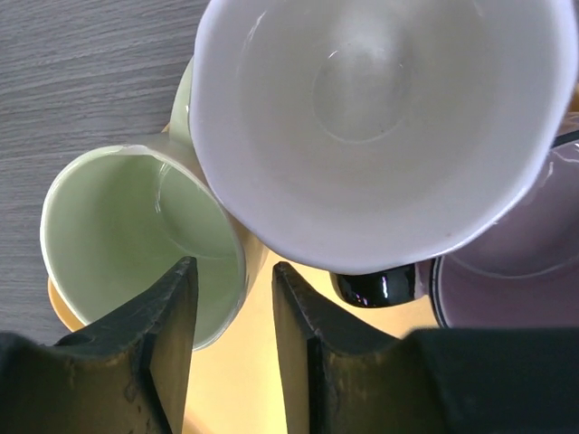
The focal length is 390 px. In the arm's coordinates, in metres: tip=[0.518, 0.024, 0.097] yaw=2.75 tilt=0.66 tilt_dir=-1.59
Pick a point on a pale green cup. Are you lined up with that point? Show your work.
Pale green cup: at (135, 216)
Going straight down, the gripper lands at: (272, 220)
Gap right in the picture ~ -0.064 m
Gap up in the picture ~ 0.007 m
Picture right, in the arm's axes = (cos(yaw), sin(yaw)) = (cos(2.75), sin(2.75)) = (-0.924, 0.382)
Picture up, in the arm's axes = (-sin(yaw), cos(yaw)) = (-0.382, -0.924)
Move = gap right * picture right + gap up * picture up = -0.064 * (-0.924, 0.382) + 0.007 * (-0.382, -0.924) = (0.056, -0.031) m
Target = tip + move = (0.518, 0.024) + (0.056, -0.031) = (0.574, -0.007) m
Distance to move = sqrt(0.056**2 + (-0.031)**2) = 0.064 m
Lined up (within 0.02 m)? 0.064 >= 0.02, so no
